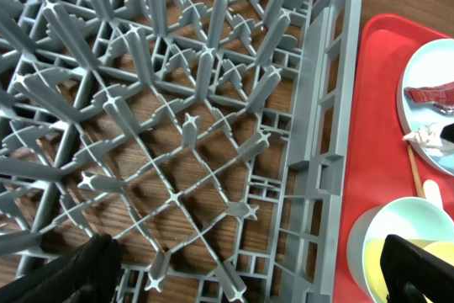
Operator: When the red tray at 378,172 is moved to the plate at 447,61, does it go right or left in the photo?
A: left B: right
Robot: B
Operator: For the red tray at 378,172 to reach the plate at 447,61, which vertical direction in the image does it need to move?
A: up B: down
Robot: A
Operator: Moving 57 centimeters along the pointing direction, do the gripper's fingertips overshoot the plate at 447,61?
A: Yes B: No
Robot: A
